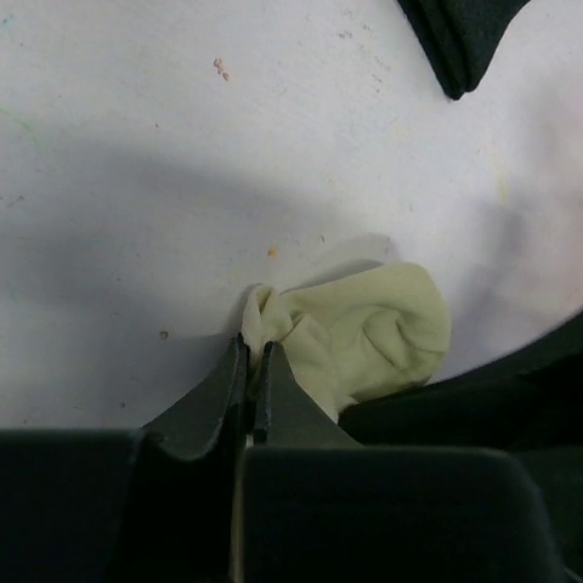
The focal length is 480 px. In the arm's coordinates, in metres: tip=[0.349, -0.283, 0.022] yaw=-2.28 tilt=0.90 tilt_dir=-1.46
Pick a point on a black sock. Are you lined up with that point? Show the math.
Black sock: at (459, 33)
Going straight down, the gripper lands at: (241, 342)
Error right in the image: about 0.079 m
Error up in the image: about 0.101 m
Image right, in the arm's axes = (cos(yaw), sin(yaw)) = (cos(-2.28), sin(-2.28)) = (-0.651, -0.759)
Image up, in the arm's axes = (-sin(yaw), cos(yaw)) = (0.759, -0.651)
Move = error right * image right + error up * image up = 0.079 * (-0.651, -0.759) + 0.101 * (0.759, -0.651) = (0.025, -0.126) m
Goal = tip + move = (0.349, -0.283) + (0.025, -0.126) = (0.374, -0.409) m
Length of the move = sqrt(0.025^2 + (-0.126)^2) = 0.128 m
Lined up (within 0.02 m)? 0.128 >= 0.02, so no
